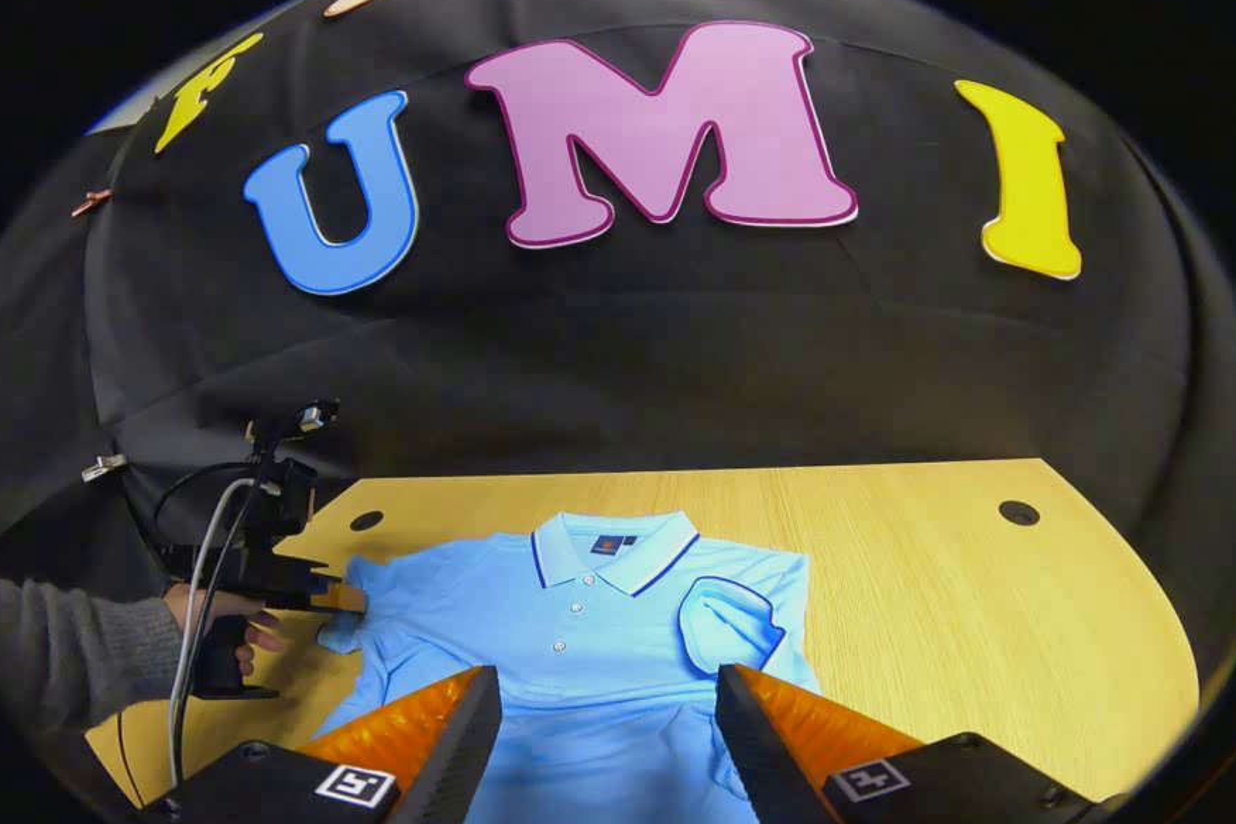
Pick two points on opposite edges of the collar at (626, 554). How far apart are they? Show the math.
Physical span ≈ 15.1 cm
Edges: (534, 555), (683, 554)
Apparent span = √((683 − 534)² + (555 − 554)²) = 149 px
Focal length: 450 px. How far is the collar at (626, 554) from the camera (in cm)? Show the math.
Distance = focal length × physical span ÷ apparent span = 450 × 15.1 ÷ 149 = 45.6 cm
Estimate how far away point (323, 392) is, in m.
0.556
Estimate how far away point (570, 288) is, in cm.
41.6
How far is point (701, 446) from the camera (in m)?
0.538
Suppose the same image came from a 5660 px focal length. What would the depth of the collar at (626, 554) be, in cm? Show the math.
Distance = focal length × physical span ÷ apparent span = 5660 × 15.1 ÷ 149 = 573.6 cm
